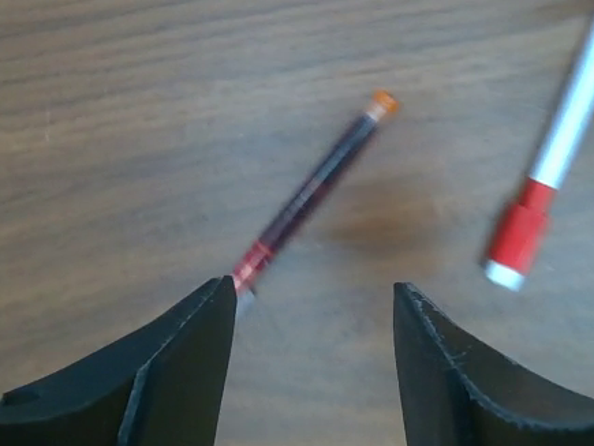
Input: Distance between the surface at (537, 160) and the surface at (548, 409) please
Output: 152 mm
Input: Say how far the surface at (307, 87) is from the surface at (256, 162).
Output: 36 mm
Input: Okay, the surface at (115, 228) versus the surface at (537, 160): which one's closer to the camera?
Output: the surface at (537, 160)
